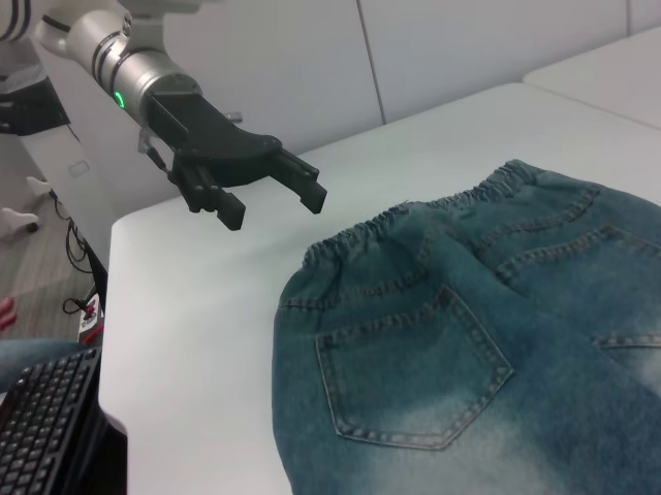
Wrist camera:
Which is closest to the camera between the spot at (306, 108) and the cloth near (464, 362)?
The cloth near (464, 362)

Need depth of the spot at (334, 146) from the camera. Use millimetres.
859 millimetres

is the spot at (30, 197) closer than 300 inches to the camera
Yes

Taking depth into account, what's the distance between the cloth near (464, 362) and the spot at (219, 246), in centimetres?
34.1 centimetres

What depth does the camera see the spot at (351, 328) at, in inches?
18.9 inches

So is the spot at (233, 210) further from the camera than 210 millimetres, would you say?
Yes

